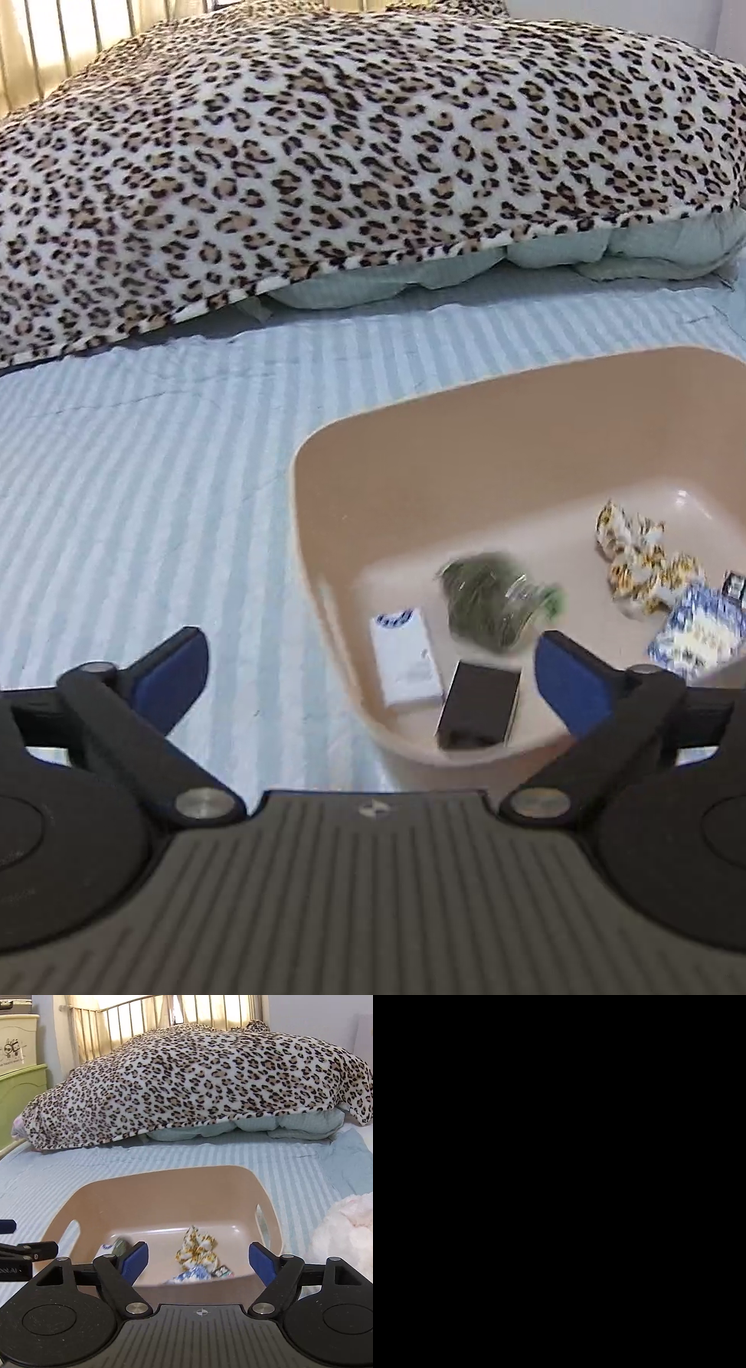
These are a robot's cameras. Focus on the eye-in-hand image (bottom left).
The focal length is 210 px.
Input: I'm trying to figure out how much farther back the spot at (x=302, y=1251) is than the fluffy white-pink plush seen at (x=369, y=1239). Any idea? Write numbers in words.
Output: Eleven centimetres
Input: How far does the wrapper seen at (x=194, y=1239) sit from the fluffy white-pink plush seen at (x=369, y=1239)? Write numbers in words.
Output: Twenty-six centimetres
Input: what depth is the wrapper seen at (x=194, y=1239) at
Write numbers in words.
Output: Thirty-four centimetres
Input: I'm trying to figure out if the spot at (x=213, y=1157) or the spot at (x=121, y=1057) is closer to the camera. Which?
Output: The spot at (x=213, y=1157)
